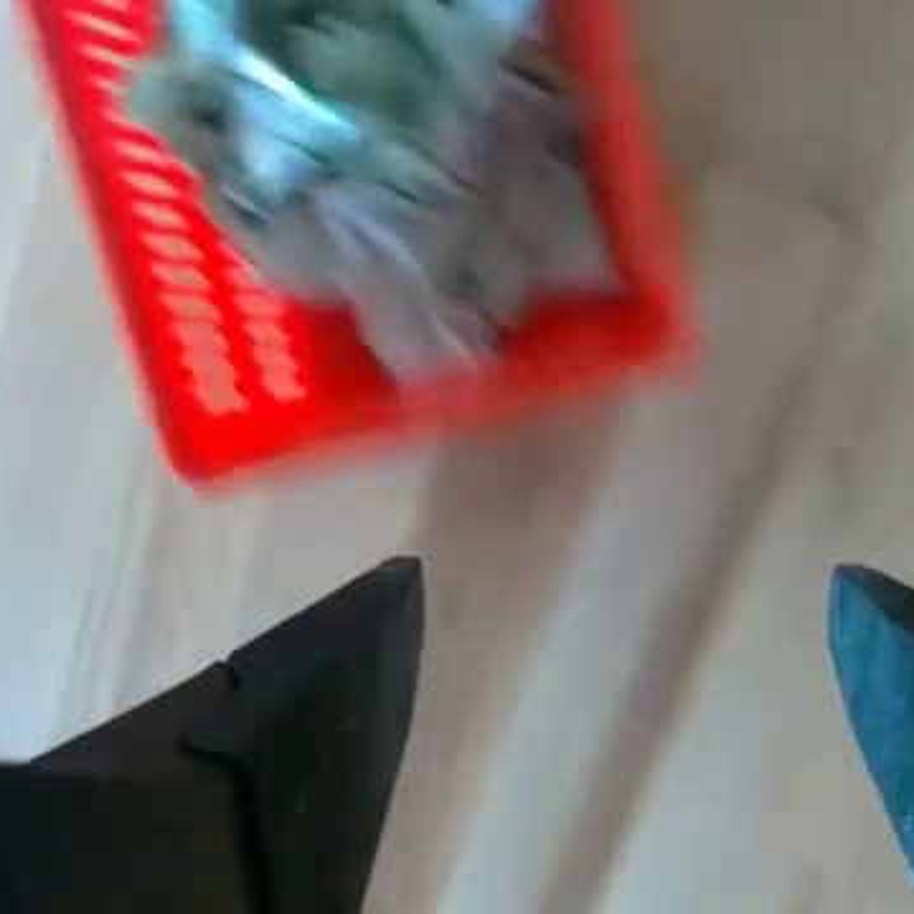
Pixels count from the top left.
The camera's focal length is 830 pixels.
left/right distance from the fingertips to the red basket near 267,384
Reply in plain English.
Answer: It's 3.0 inches left.
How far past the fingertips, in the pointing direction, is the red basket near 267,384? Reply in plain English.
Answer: 3.1 inches from the fingertips.
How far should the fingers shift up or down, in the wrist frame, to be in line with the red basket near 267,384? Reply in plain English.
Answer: Roughly 0.4 inches up.
